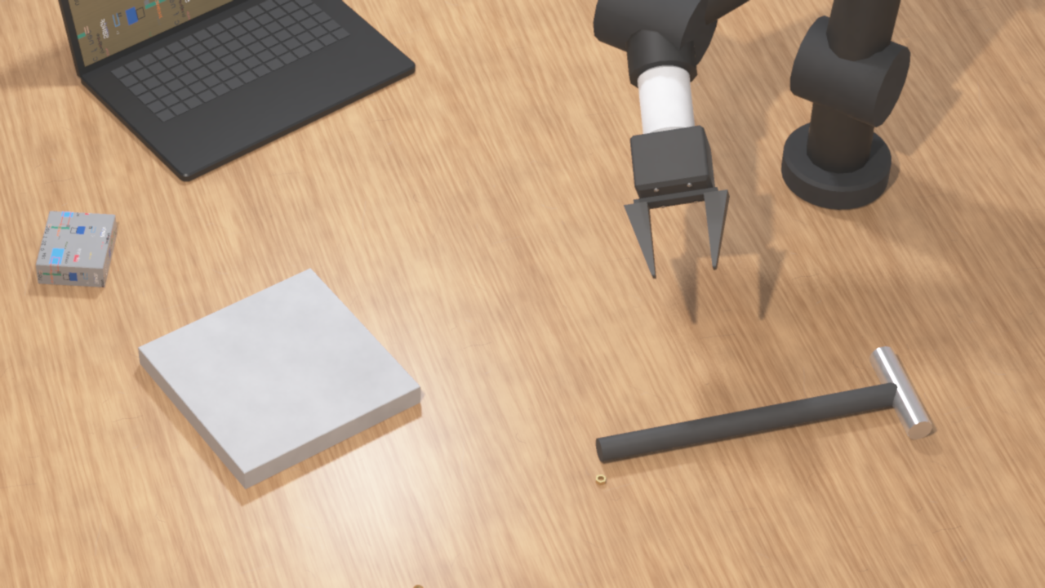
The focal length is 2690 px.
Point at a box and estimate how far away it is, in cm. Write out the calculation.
Pixel: (77, 249)
Opposite edges: (40, 246), (113, 251)
Span in the image = sqrt((113 - 40)**2 + (251 - 246)**2) = 73 px
Physical span ~ 7.8 cm
Depth = focal length * physical span / span in the image = 2690 * 7.8 / 73 = 287.4 cm
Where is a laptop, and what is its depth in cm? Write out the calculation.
Pixel: (224, 70)
Opposite edges: (89, 91), (376, 91)
Span in the image = 376 - 89 = 287 px
Physical span ~ 33.1 cm
Depth = focal length * physical span / span in the image = 2690 * 33.1 / 287 = 310.2 cm
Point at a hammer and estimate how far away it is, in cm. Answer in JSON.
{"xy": [783, 415], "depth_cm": 275.7}
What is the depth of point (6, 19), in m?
3.205
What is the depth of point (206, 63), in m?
3.140
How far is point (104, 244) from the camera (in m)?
2.895
